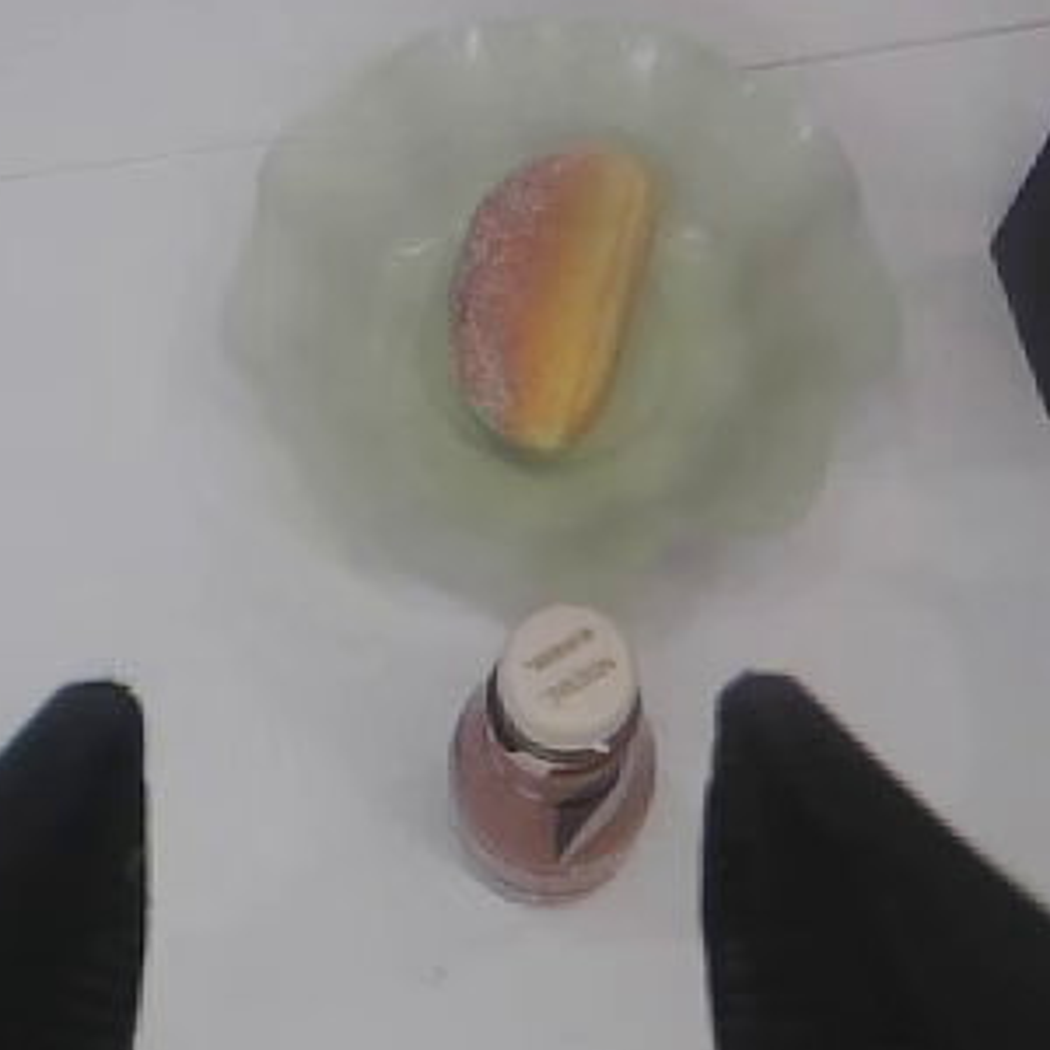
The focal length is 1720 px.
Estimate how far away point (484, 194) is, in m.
0.630
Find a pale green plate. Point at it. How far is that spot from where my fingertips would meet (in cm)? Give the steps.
Where the fingertips would meet: at (428, 802), depth ≈ 12.0 cm
Pale green plate: at (768, 316), depth ≈ 59.6 cm
Forward = object depth − fingertip depth = 59.6 − 12.0 = 47.6 cm
Right of the fingertips ≈ 12.7 cm
Down from the fingertips ≈ -4.3 cm
Distance = √(forward² + right² + down²) = √(47.6² + 12.7² + (-4.3)²) = 49.5 cm
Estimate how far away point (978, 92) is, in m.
0.657
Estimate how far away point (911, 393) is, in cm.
60.1
